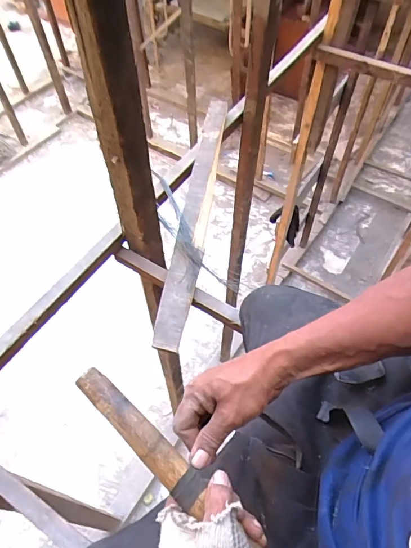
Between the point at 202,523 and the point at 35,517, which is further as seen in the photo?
the point at 35,517

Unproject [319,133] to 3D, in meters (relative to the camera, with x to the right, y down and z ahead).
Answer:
(0.497, -0.613, 1.739)

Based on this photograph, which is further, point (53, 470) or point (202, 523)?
point (53, 470)

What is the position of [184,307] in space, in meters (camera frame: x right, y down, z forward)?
(-0.043, 0.069, 0.819)

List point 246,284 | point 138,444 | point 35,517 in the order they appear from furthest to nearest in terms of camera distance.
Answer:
point 246,284
point 35,517
point 138,444

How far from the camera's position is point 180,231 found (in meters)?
0.908

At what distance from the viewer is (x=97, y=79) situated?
57.8 cm

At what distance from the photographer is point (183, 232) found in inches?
35.46

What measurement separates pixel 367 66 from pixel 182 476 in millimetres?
1377

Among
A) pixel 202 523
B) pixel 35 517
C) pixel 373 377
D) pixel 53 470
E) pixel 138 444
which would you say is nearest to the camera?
pixel 202 523

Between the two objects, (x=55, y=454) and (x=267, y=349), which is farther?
(x=55, y=454)

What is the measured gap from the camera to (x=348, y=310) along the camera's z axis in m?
0.389

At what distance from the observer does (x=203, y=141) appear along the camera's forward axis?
103.7 cm

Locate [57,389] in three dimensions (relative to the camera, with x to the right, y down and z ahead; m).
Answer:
(-0.931, 0.725, 2.512)

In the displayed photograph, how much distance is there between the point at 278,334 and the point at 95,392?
1.035 feet

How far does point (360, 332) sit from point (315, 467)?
0.619 feet

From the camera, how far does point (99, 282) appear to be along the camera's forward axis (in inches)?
98.06

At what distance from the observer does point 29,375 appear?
8.088 feet

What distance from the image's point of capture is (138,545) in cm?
47.2

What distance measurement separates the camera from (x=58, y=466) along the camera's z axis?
2.393 m

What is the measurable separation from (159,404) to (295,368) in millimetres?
2225

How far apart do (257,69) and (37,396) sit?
2.268 metres

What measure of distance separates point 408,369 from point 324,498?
0.590 ft
